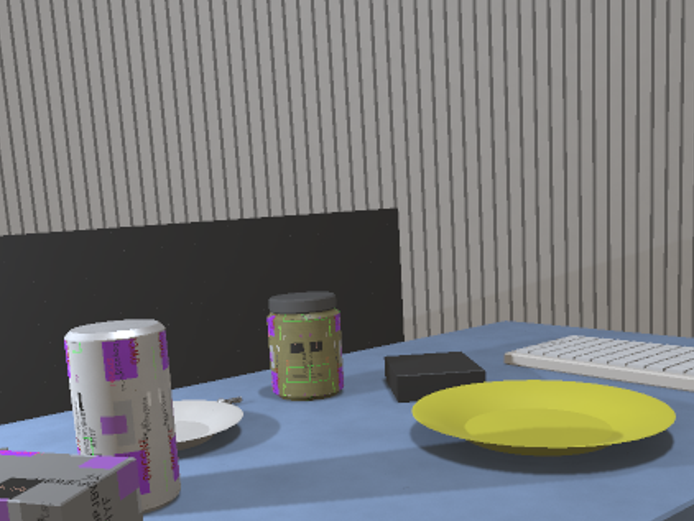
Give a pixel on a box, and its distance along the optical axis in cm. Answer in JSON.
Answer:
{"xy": [430, 373], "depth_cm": 69.2}

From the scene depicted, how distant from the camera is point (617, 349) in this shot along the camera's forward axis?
810mm

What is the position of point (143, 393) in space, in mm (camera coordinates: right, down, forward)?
(-130, 86, 440)

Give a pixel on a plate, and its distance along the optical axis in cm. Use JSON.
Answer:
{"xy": [543, 416], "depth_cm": 61.0}

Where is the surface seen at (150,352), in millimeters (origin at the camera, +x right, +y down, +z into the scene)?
(-126, 60, 445)

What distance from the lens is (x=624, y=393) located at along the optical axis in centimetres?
62.0

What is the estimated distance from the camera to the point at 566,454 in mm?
522

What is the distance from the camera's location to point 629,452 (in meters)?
0.525

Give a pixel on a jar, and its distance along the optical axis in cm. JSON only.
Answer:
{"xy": [305, 345], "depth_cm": 70.6}

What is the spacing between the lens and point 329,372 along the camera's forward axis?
0.717 m

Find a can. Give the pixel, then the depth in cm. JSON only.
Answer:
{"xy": [125, 401], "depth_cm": 43.3}

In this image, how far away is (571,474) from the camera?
48.7cm

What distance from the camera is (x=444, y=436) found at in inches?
22.87

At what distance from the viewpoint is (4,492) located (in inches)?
11.47
